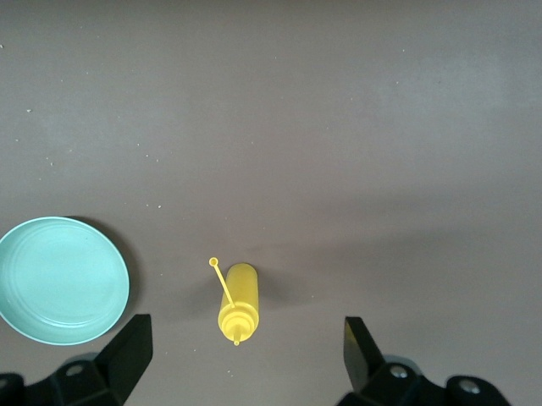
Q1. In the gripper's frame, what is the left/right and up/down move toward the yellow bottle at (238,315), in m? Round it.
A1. Left: 0.03 m and down: 0.09 m.

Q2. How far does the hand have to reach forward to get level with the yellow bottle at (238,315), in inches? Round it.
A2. 8 in.

